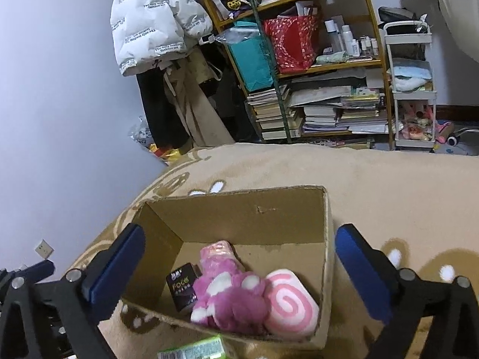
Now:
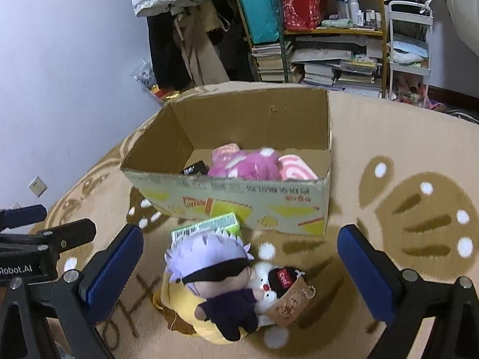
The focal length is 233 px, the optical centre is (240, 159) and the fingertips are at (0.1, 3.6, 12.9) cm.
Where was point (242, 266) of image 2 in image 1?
out of view
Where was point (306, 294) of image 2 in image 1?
out of view
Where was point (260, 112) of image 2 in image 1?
[246, 213]
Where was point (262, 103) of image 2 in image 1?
[247, 205]
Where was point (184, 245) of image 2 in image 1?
out of view
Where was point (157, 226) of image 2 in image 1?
[151, 328]
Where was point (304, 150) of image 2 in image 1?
[304, 245]
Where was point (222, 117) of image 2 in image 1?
[205, 217]
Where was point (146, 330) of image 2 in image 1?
out of view
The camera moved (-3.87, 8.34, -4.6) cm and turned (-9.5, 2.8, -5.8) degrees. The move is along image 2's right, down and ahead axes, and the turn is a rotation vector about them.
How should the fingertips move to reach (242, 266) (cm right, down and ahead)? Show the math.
Match in image 1: out of view, so can't triangulate
Estimated depth ≈ 19.8 cm
Right of the camera ≈ 0.1 cm
Down from the camera ≈ 9.8 cm
From the fingertips = (right, down, depth) - fingertips = (0.1, 9.8, 19.8) - (0.1, 3.6, 12.9) = (0.0, 6.2, 6.9) cm
Between the fingers? no
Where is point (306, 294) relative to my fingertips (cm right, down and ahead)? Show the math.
Match in image 1: out of view, so can't triangulate
Estimated depth ≈ 19.8 cm
Right of the camera ≈ 6.6 cm
Down from the camera ≈ 13.6 cm
From the fingertips = (right, down, depth) - fingertips = (6.6, 13.6, 19.8) - (0.1, 3.6, 12.9) = (6.5, 10.0, 6.9) cm
Between the fingers? no
